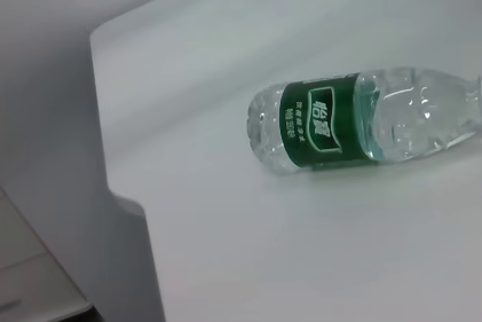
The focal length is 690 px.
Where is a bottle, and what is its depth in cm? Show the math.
Position in the image: (400, 114)
Opposite edges: (377, 70), (386, 162)
Apparent size = sqrt((386 - 377)^2 + (162 - 70)^2) = 92 px
True size ≈ 6.0 cm
Distance from the camera = focal length * true size / apparent size = 690 * 6.0 / 92 = 45.0 cm
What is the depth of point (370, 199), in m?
0.441
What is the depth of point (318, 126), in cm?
43.9
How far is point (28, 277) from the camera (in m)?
1.299
